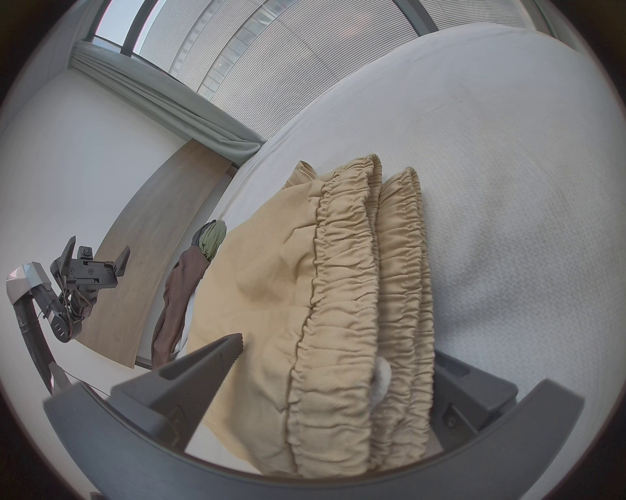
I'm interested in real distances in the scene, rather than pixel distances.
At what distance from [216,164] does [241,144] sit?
25.9cm

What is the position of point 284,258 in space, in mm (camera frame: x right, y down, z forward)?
(-16, 4, 97)

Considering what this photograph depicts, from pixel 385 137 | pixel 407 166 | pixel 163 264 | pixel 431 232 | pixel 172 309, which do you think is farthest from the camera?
pixel 163 264

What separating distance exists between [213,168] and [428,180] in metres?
1.397

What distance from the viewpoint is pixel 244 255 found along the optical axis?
14.9 centimetres

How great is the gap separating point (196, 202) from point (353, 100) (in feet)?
3.484

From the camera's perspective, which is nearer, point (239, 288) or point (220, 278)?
point (239, 288)

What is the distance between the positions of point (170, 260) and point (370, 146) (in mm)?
1029

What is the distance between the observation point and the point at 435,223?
71 mm

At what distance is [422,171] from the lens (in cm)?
8.8

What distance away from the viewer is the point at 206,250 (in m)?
0.406

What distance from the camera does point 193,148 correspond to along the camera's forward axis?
3.167 feet

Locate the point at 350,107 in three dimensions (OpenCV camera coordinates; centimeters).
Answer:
(7.1, -26.8, 25.2)

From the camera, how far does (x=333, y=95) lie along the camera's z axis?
45.8 cm

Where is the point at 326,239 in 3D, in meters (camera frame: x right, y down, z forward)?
(0.007, -0.006, 0.082)

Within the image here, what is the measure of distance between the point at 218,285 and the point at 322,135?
0.275 meters

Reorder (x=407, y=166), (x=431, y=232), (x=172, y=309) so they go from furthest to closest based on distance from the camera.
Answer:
(x=172, y=309) → (x=407, y=166) → (x=431, y=232)

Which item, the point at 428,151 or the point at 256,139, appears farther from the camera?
the point at 256,139

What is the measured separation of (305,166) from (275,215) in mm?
91

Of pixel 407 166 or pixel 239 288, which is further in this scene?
pixel 239 288

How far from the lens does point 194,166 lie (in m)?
0.962

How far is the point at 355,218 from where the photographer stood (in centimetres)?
7.8

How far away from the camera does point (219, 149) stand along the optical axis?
1.008 metres
